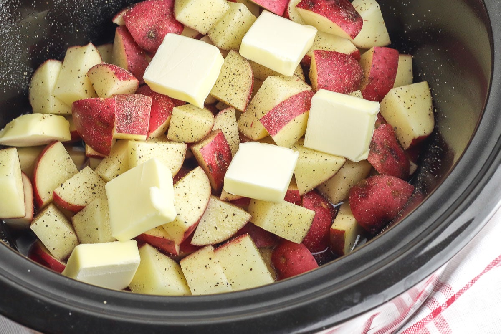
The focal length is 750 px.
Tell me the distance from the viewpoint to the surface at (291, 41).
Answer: ~43.4 cm
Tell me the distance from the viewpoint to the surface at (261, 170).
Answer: ~40.6 cm
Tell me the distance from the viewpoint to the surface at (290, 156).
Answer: ~41.1 cm
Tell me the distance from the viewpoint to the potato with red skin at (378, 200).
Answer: ~41.0 cm
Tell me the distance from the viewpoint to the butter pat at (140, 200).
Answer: ~38.3 cm
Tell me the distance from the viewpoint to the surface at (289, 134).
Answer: ~42.8 cm
